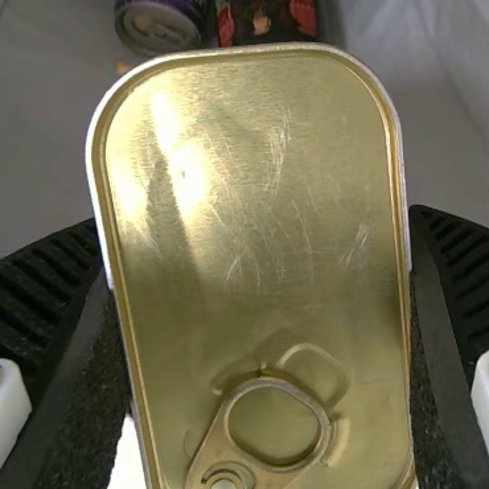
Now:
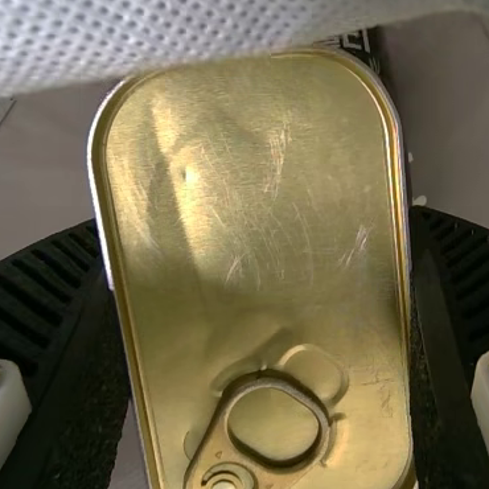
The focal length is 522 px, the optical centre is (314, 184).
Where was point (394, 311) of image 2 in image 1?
moved
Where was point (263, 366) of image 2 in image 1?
moved
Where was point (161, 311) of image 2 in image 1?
moved
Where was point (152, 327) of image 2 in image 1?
moved
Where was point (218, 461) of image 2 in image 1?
moved
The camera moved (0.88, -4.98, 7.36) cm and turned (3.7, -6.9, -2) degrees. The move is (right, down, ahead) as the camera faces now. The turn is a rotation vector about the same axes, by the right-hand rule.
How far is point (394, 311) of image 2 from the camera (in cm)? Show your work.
Same point in image 1: it moved, so can't triangulate
Depth by eye ≈ 9.8 cm
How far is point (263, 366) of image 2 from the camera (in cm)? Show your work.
Same point in image 1: it moved, so can't triangulate
Depth by eye ≈ 9.6 cm
